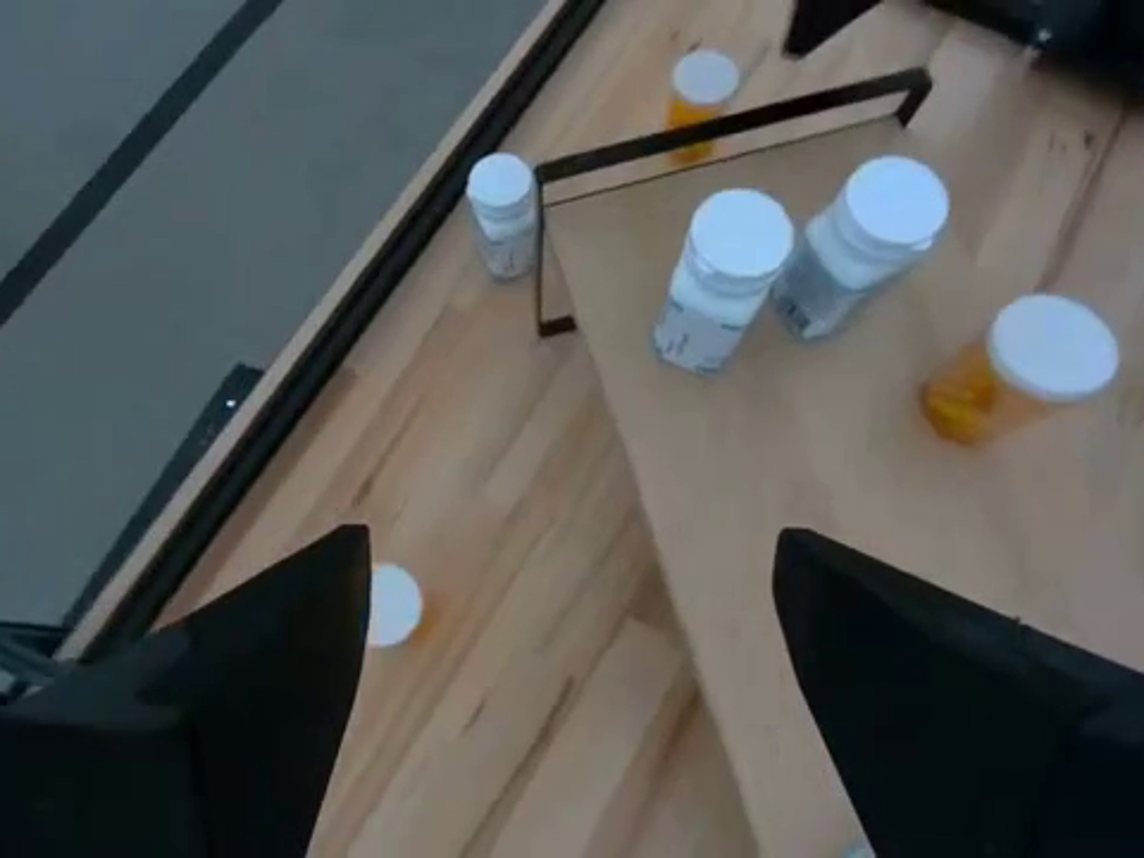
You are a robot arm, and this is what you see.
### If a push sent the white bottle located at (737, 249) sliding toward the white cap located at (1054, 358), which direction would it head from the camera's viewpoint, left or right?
right

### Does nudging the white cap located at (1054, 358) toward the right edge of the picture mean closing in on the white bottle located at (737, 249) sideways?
no

